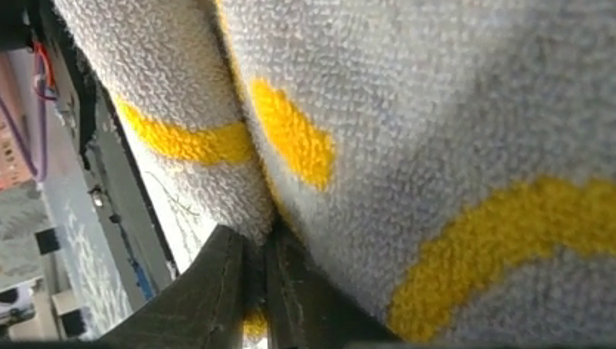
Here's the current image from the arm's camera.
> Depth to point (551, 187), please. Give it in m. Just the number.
0.065
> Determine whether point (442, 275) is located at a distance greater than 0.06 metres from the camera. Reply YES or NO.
YES.
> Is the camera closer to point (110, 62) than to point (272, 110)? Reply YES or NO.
NO.
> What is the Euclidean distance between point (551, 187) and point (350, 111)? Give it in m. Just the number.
0.033
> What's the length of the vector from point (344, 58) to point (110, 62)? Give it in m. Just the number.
0.061
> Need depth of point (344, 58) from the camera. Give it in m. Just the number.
0.089
